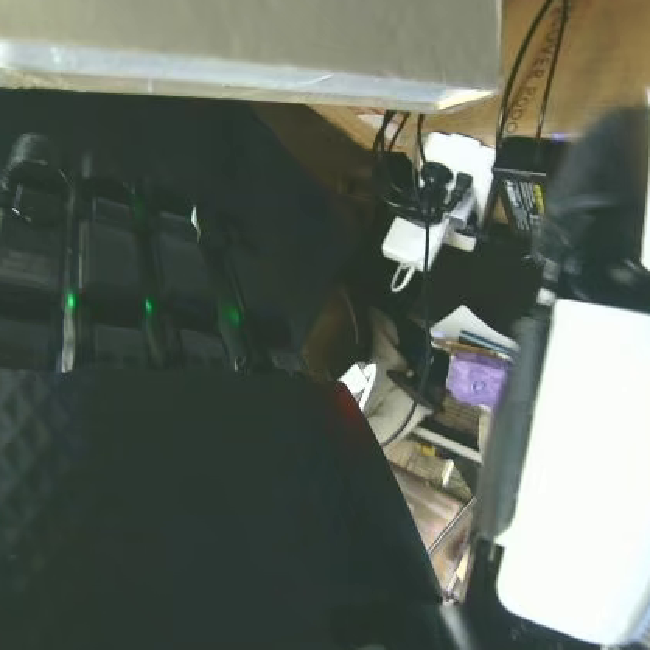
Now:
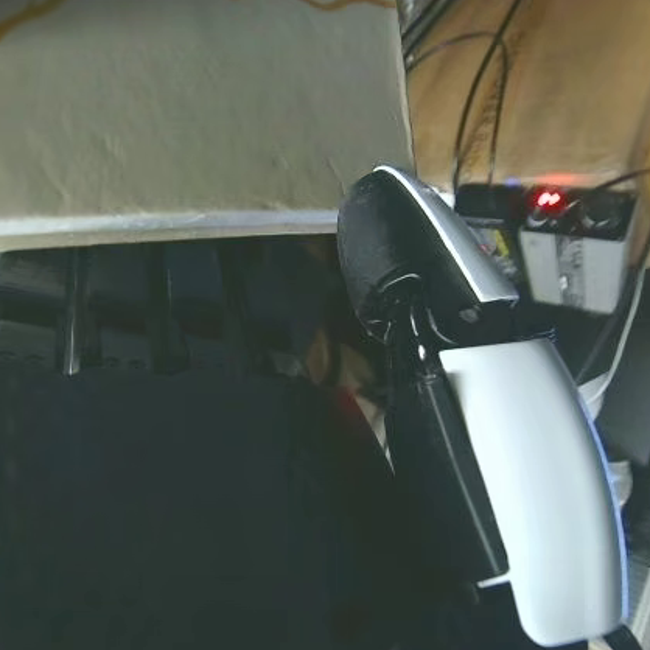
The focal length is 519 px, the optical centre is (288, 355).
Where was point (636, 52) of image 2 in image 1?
out of view
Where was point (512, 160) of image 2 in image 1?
[561, 115]
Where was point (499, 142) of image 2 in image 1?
[551, 95]
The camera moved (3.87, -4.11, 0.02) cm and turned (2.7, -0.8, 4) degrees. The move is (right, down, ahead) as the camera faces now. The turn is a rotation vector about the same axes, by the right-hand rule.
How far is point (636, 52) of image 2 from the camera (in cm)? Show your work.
Match in image 1: out of view, so can't triangulate
Depth ≈ 47.4 cm
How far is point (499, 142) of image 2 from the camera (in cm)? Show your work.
Match in image 1: (551, 95)
Lens distortion: small
With the camera's turn undone = (551, 95) rotated by (-2.7, 0.8, -4) degrees = (536, 106)
Disparity in x = 536 - 499 = 37 px
Pixels from centre = 536 - 288 = 248 px
Depth = (focal length × move right - pixels from centre × move ahead) / disparity = (519 × 3.87 - 248 × 0.02) / 37 = (2008.53 - 4.96) / 37 = 2003.57 / 37 = 54.2 cm
